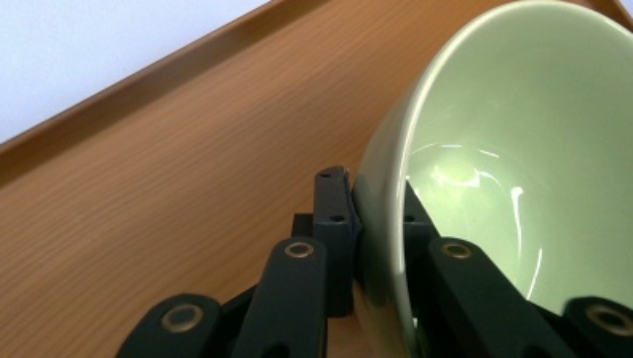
> Estimate the camera's range to the green bowl located at (536,147). Roughly is fine.
15 cm
> Roughly how far is the tray located at (159,162) from the green bowl located at (536,147) in the actual scene? Roughly is fine.
16 cm
> Tell me the distance from the camera to pixel (187,88). Roughly is fine.
14 cm
> What depth would a depth sensor at the camera report for the tray located at (159,162)? Roughly is fine.
13 cm
> Compared to pixel (194,254), how much farther from the lens is pixel (525,227)? Roughly is fine.
3 cm
